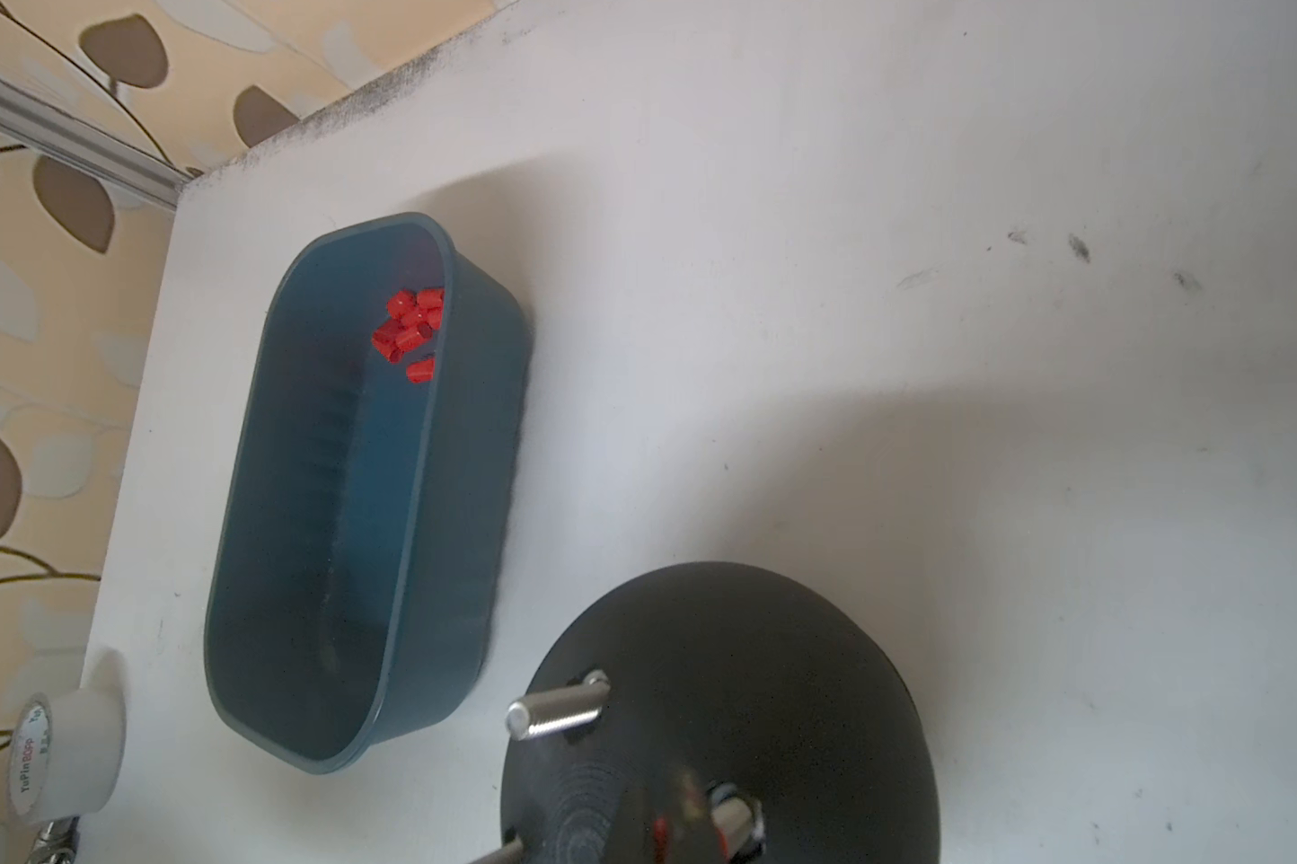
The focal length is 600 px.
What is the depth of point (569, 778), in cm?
13.8
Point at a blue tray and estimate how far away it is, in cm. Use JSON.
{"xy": [375, 462], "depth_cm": 38.8}
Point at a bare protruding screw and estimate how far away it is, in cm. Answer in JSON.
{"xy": [560, 709], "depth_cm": 13.2}
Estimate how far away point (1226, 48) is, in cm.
19.2
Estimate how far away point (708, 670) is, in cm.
13.9
